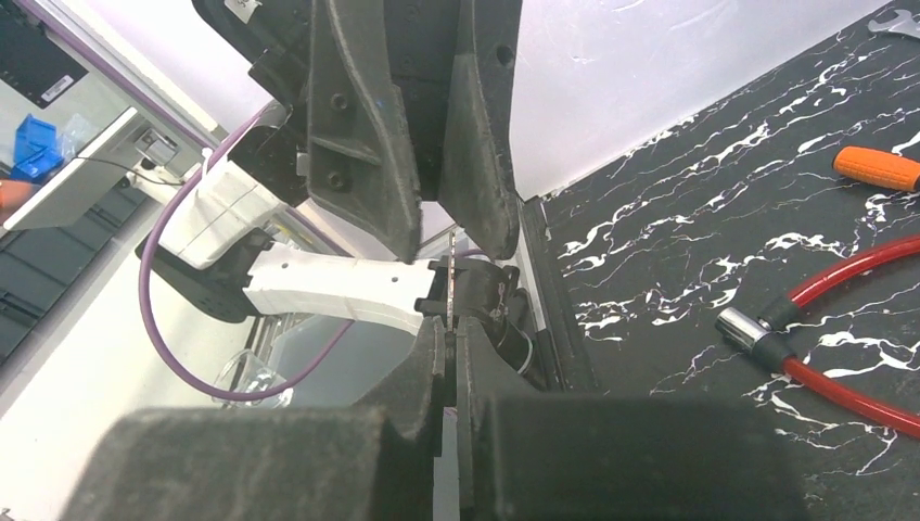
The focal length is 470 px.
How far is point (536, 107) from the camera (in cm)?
65.8
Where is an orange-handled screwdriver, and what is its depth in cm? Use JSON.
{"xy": [870, 165], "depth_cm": 39.1}
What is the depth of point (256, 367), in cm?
71.8
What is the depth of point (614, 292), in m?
0.498
